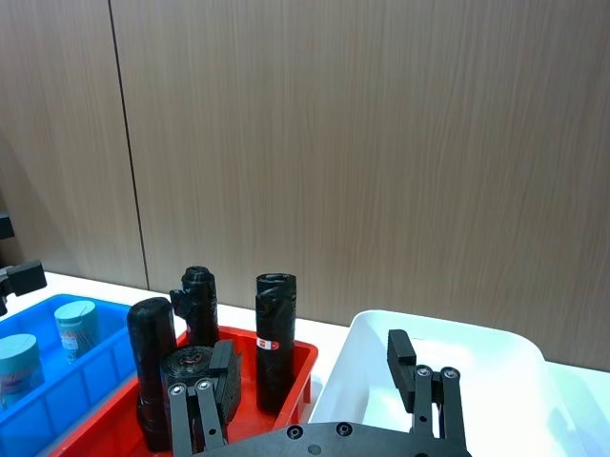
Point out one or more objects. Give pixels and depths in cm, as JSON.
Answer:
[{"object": "cotton swabs", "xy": [73, 324], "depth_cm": 49.2}, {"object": "blue box", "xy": [59, 401], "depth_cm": 40.5}]

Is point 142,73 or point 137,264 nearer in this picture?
point 142,73

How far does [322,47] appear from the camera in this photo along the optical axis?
1.688 feet

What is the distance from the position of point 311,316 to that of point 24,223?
0.644m

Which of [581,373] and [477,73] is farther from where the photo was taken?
[581,373]

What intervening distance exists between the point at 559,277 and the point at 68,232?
86.9 centimetres

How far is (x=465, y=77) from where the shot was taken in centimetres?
46.9

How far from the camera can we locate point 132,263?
0.733m

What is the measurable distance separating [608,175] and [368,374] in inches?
14.95

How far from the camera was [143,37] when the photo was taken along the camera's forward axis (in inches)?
23.38

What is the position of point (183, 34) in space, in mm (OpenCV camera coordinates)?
(-184, -300, 573)

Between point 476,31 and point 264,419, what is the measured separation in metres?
0.528

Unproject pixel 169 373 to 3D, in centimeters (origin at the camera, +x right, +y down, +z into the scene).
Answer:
(-9.7, 10.5, 27.0)

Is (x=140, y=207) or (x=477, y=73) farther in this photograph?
(x=140, y=207)

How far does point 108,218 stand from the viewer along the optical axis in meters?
0.719

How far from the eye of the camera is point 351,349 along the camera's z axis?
42.2 cm

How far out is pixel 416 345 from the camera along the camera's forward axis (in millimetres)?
449

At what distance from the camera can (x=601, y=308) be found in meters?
0.498
